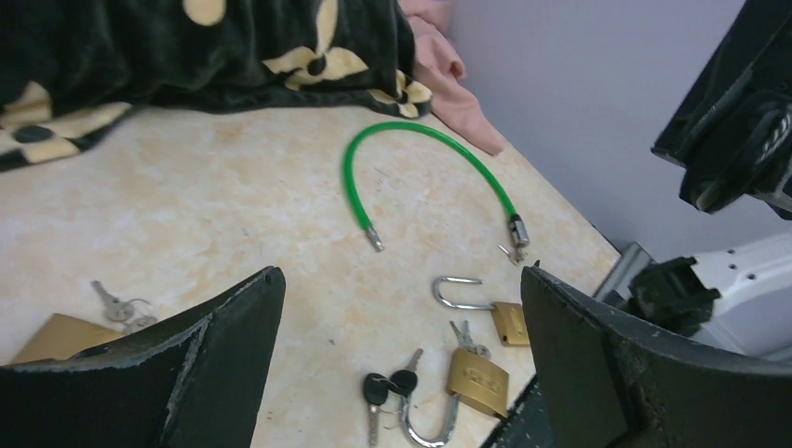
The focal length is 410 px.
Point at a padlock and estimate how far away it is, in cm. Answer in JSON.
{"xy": [476, 377], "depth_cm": 42.0}
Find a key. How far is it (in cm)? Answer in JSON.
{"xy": [374, 383], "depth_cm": 37.3}
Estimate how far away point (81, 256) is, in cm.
33.1
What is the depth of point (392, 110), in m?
0.686
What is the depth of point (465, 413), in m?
0.405
